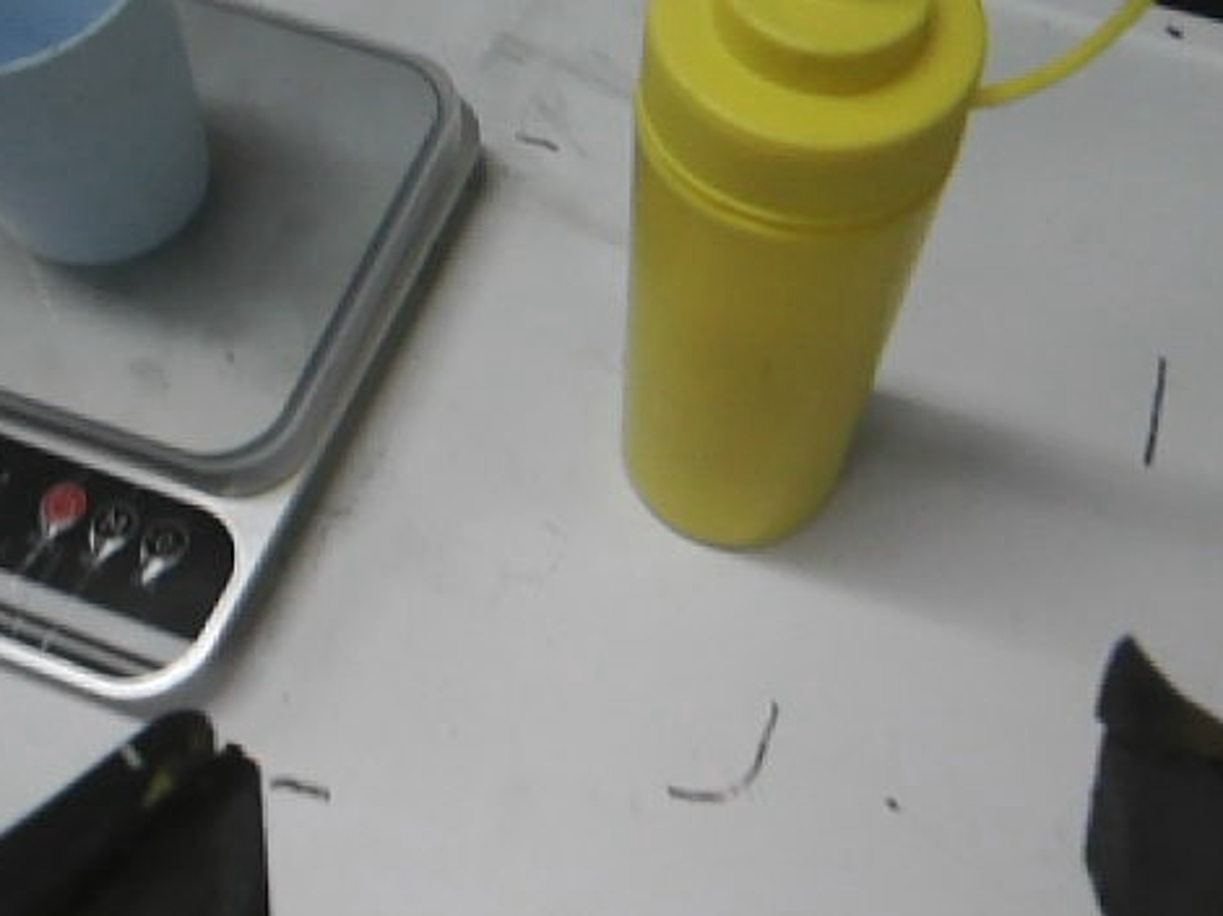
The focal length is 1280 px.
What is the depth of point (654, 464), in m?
0.337
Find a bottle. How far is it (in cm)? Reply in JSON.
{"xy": [815, 32], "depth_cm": 21.3}
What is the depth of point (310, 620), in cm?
34.2
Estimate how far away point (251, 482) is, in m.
0.332
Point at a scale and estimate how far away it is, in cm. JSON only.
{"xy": [68, 459], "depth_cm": 33.7}
